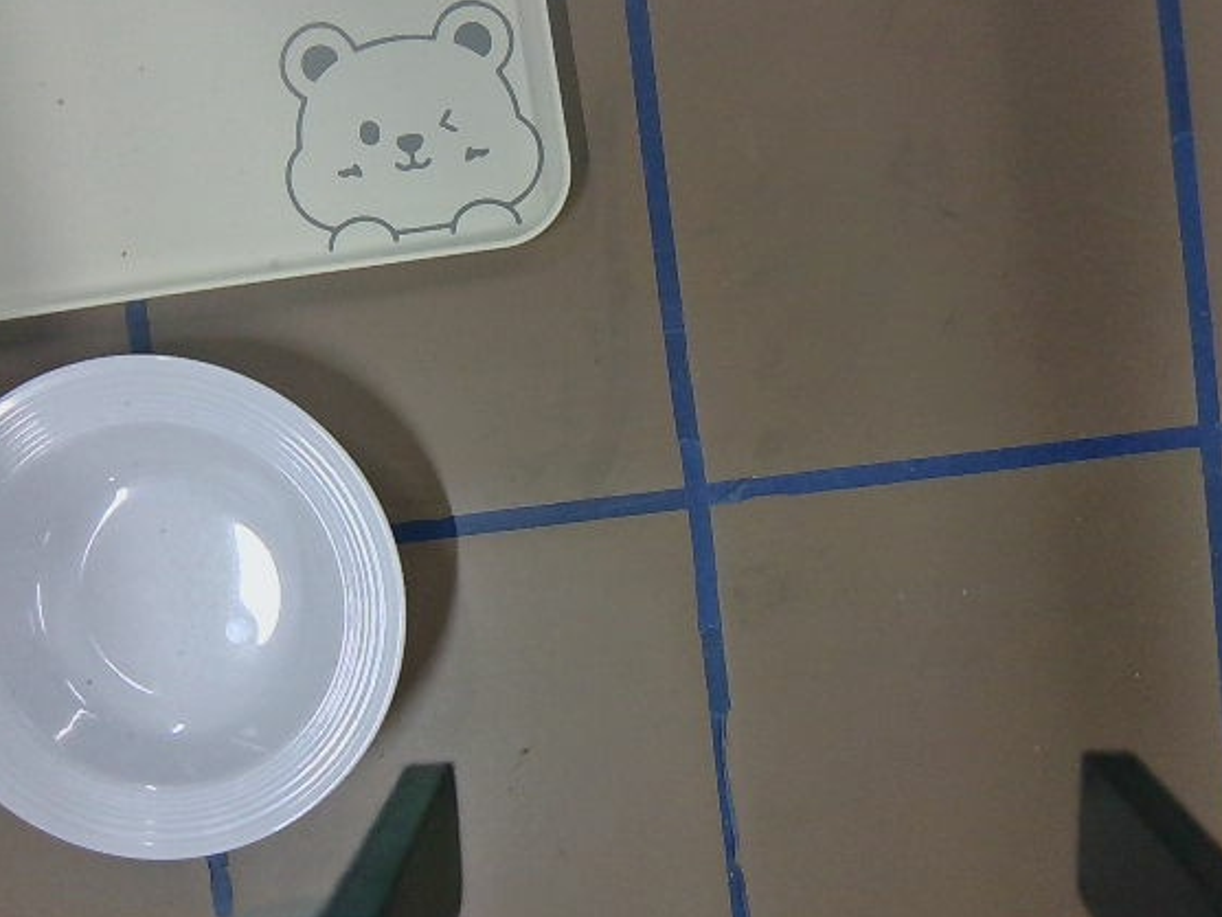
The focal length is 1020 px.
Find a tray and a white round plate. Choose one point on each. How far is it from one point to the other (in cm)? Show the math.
Tray: pixel (251, 82), depth ≈ 45.8 cm
White round plate: pixel (191, 589), depth ≈ 47.2 cm
Difference across the image ≈ 23.3 cm
Depth difference = 47.2 - 45.8 = 1.4 cm
Distance = √(difference across the image² + depth difference²) = √(23.3² + 1.4²) = 23.3 cm
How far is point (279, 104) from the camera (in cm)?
45.9
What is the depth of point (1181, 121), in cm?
45.9
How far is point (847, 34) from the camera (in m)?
0.46
